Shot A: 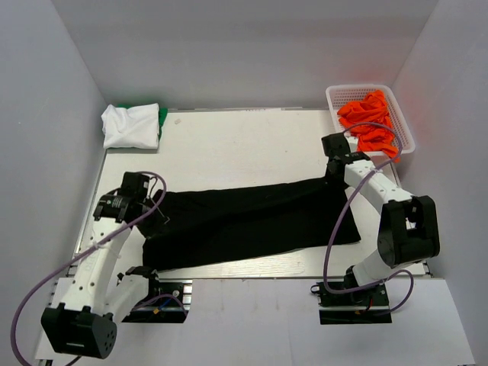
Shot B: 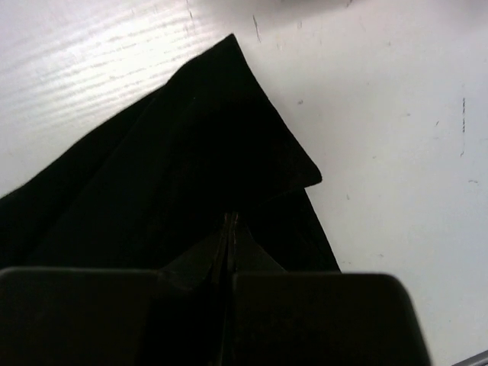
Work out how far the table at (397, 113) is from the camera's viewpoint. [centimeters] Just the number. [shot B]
22.2
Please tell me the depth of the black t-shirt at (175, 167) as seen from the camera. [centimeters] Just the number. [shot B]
20.1
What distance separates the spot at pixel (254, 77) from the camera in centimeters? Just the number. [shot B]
19.7
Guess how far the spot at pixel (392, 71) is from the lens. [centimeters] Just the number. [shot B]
21.2
